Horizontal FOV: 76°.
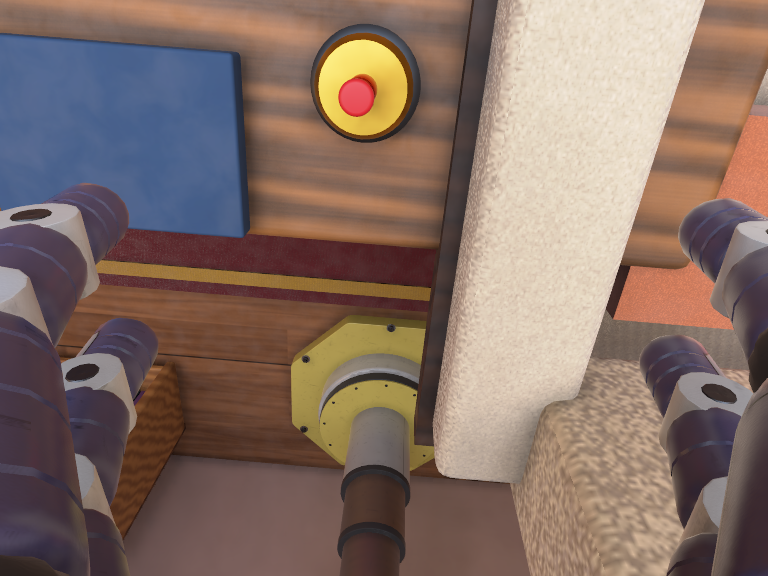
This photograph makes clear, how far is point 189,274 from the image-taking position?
53.55 inches

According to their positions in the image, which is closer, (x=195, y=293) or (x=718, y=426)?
(x=718, y=426)

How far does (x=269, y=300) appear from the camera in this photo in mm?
1426

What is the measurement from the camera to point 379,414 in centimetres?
135.6

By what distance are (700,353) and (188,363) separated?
5.082 feet

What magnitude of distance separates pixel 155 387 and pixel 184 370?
0.14 meters

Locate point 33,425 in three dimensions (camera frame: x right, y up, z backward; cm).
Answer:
(-5.4, -2.1, -7.6)

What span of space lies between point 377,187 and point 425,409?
290 millimetres

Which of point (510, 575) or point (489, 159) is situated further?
point (510, 575)

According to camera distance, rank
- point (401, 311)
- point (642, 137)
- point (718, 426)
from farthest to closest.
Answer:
point (401, 311) → point (642, 137) → point (718, 426)

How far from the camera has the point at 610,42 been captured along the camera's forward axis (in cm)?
36.3

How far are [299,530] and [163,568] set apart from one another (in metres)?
0.38

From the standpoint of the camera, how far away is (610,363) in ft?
1.91

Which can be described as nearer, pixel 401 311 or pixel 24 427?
pixel 24 427

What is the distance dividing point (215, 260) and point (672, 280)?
3.636ft

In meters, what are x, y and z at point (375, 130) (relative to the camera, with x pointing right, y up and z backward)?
(-0.008, 0.145, -0.456)

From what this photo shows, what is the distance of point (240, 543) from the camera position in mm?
1458

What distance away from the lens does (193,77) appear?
0.46m

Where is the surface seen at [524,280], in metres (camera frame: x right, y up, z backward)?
(0.129, 0.007, -0.455)

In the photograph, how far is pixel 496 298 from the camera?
465 mm

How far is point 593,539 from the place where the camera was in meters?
0.39

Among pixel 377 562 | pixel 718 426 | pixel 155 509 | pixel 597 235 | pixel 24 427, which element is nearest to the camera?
pixel 24 427

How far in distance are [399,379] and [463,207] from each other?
2.997 feet
